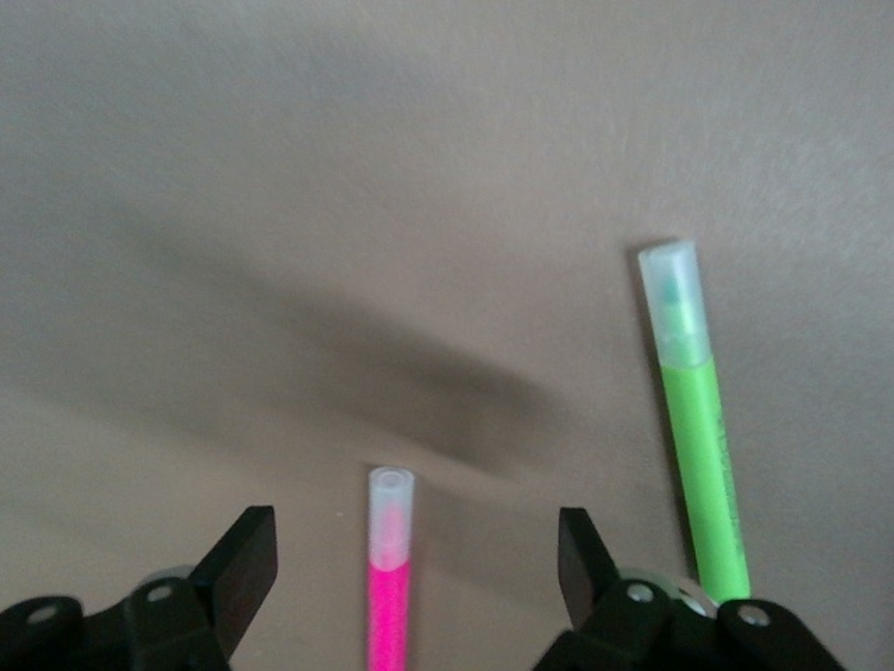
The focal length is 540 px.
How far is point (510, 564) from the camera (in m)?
0.206
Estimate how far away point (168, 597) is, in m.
0.106
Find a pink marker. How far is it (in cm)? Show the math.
Position in the image: (389, 482)
Opposite edges: (370, 568), (410, 569)
Size in the image = √((410 − 370)² + (569 − 568)²) = 40 px
Physical size ≈ 1.5 cm
Depth = focal length × physical size / size in the image = 540 × 1.5 / 40 = 20.2 cm
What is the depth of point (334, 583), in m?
0.220
